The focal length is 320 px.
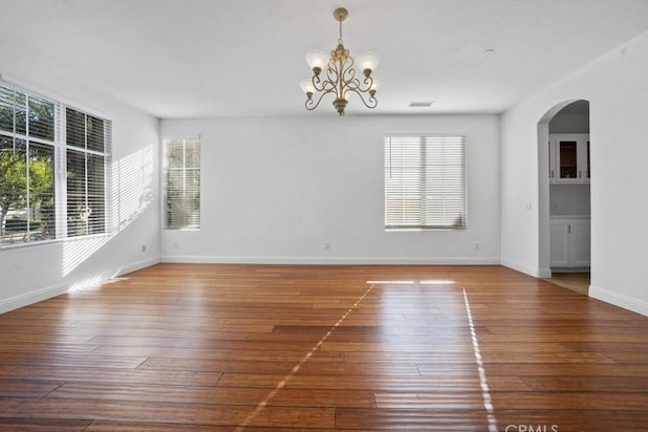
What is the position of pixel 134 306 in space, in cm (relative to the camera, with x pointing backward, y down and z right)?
(-338, 95, -198)

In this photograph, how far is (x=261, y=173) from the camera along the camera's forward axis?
19.8 ft

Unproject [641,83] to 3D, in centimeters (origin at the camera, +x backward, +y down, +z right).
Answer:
(-308, -128, 306)

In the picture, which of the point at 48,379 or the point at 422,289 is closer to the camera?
the point at 48,379

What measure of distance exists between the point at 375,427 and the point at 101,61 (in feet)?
14.7

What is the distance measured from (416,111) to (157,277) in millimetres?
5033

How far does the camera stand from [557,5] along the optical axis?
263cm

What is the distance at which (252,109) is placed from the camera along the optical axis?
554cm

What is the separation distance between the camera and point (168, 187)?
6.19 meters

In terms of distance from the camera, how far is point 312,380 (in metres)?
1.90

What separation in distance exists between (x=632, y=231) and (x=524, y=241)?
1977 mm

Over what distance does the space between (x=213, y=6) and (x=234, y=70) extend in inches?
50.6

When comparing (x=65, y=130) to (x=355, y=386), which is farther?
(x=65, y=130)

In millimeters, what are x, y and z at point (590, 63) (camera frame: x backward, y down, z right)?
(-3691, -1762, 3080)

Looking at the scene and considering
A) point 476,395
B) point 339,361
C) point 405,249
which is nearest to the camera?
point 476,395

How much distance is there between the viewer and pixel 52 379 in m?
1.92

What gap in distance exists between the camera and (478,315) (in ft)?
10.0

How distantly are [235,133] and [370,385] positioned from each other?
529 cm

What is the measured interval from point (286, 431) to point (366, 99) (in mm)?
4679

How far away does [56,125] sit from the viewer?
3969mm

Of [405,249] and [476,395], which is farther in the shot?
[405,249]

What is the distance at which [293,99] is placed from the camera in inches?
196

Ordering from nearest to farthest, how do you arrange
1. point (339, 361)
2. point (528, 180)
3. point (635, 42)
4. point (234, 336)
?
1. point (339, 361)
2. point (234, 336)
3. point (635, 42)
4. point (528, 180)
